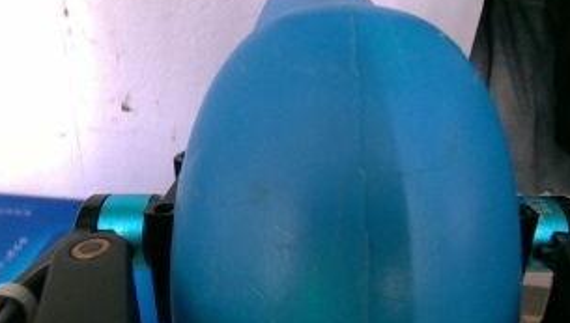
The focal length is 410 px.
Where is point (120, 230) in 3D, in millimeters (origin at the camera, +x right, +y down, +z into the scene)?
(-36, 15, 88)

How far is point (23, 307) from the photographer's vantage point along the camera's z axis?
69mm

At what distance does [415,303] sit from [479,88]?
0.137 feet

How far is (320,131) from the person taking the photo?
67mm

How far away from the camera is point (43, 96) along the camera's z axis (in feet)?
0.987

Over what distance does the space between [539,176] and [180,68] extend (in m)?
0.366

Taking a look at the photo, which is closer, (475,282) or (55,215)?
(475,282)

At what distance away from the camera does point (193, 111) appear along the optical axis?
1.017ft

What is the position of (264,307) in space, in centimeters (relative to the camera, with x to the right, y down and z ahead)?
(-0.3, 2.2, 6.2)

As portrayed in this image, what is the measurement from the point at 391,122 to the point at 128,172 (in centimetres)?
29.9

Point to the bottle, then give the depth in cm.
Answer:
(342, 202), 6.4 cm

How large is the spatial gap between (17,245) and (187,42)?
0.609 feet

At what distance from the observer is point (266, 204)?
65 millimetres

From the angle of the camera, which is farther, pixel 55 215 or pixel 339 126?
pixel 55 215

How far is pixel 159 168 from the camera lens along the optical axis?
328 millimetres

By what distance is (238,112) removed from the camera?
7.1 cm

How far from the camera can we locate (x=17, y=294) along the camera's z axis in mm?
70

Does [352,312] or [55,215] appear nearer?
[352,312]
